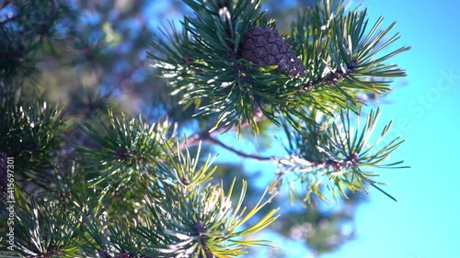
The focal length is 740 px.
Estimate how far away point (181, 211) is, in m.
0.518
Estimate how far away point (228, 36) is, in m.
0.519
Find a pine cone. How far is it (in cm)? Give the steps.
Location: (270, 50)
Edge pixels: (245, 36), (305, 71)
Span in pixels = sqrt((305 - 245)^2 + (71 - 36)^2) = 69 px
Actual span ≈ 5.0 cm
Depth = focal length * actual span / span in pixels = 740 * 5.0 / 69 = 53.6 cm
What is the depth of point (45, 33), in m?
0.724
